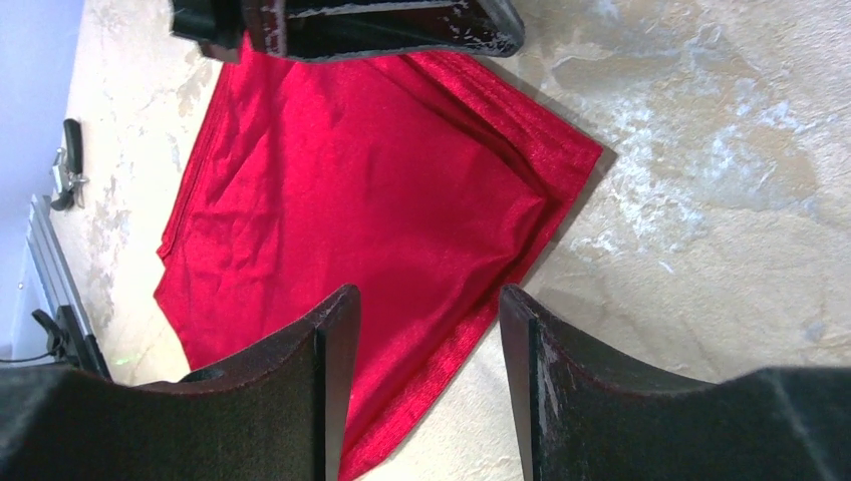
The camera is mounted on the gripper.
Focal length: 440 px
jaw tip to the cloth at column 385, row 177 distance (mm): 70
